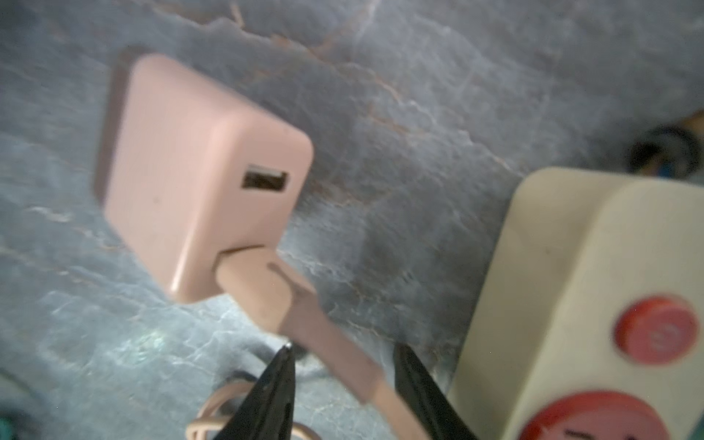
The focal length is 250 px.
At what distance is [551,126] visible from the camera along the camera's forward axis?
0.075 metres

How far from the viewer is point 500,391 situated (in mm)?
72

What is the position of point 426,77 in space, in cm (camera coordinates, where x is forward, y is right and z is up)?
(7.4, 2.5, 3.9)

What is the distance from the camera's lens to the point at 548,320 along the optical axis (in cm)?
6.0

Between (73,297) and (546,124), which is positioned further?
(73,297)

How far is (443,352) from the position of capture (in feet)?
0.312

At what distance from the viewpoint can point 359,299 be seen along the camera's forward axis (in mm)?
92

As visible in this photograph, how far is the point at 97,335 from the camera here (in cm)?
10.4

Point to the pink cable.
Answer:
(304, 316)

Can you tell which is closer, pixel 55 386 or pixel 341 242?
pixel 341 242

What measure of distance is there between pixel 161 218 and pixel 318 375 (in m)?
0.083

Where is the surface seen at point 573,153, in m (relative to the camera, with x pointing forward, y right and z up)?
(0.076, 0.071, 0.019)

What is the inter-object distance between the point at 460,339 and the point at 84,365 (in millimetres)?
160

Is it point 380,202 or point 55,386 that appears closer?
point 380,202

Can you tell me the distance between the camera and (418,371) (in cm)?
7.8

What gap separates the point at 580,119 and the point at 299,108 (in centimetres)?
8.5

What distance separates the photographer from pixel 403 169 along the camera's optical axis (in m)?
0.080

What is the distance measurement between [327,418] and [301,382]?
0.065 ft
